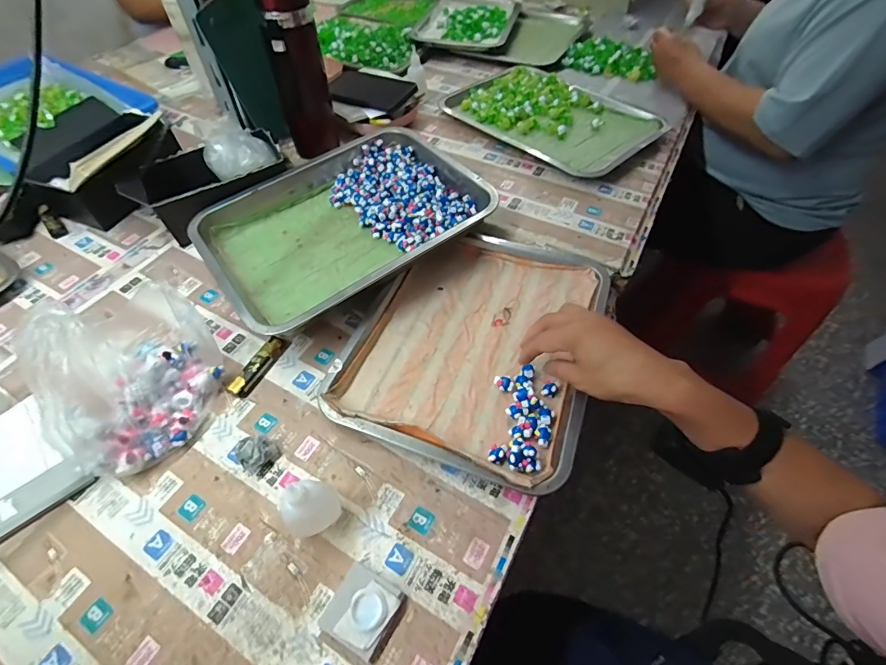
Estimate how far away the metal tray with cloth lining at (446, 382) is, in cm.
48.7
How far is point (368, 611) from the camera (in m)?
0.325
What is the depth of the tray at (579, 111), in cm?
74.0
